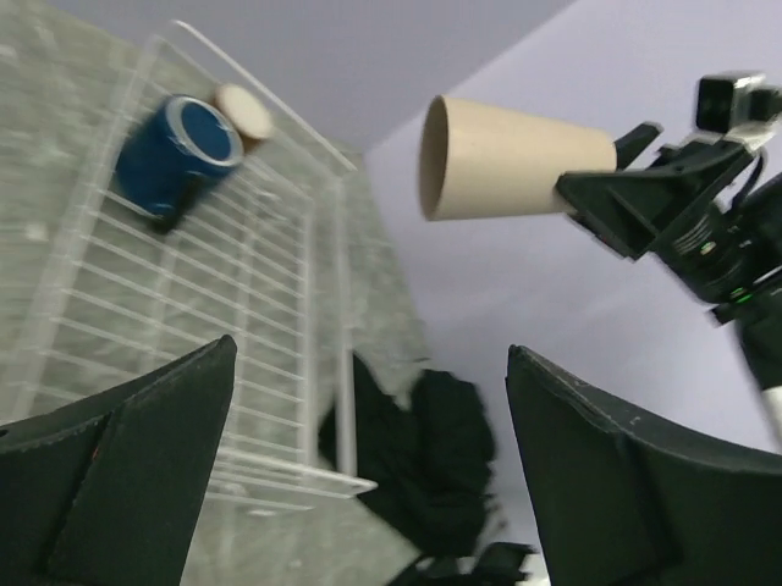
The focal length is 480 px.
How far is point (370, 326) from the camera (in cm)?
75.5
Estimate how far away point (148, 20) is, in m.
0.568
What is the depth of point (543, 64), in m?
0.806
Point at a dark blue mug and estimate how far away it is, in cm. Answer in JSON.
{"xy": [183, 149], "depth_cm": 39.8}
